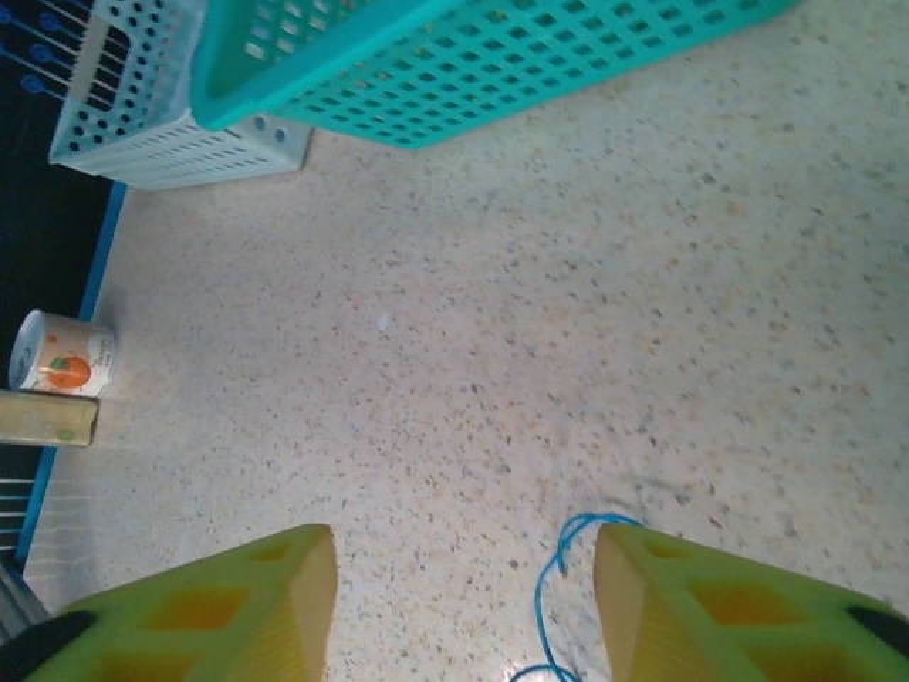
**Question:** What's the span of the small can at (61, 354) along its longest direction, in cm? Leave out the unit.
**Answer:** 9

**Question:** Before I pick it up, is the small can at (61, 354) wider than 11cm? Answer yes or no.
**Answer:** no

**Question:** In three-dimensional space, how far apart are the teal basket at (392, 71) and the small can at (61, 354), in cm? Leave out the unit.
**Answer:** 43

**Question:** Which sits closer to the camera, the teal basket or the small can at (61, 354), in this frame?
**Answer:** teal basket

